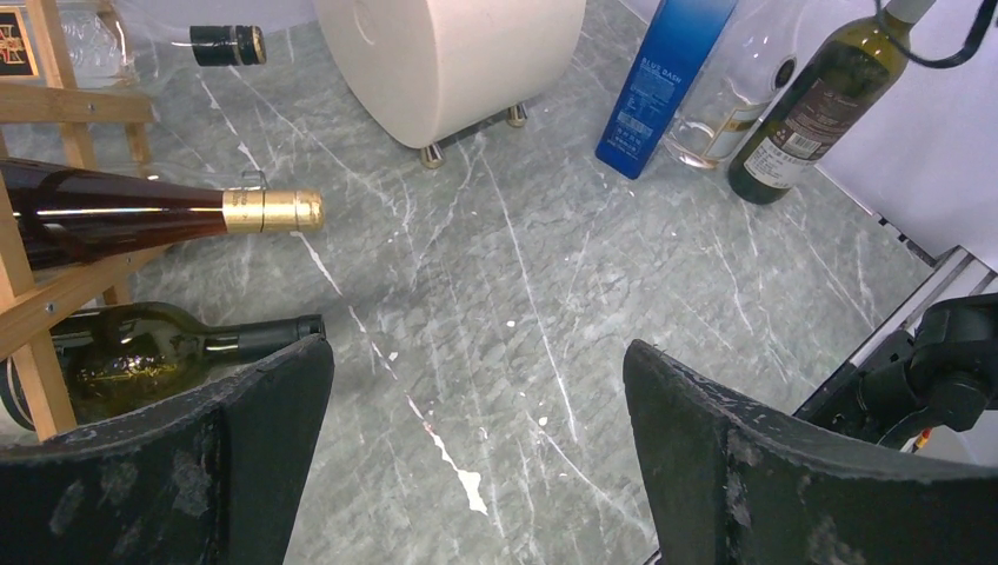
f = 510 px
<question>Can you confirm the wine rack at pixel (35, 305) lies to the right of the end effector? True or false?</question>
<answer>false</answer>
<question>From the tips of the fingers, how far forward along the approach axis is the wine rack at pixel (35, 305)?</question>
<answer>~7.2 centimeters</answer>
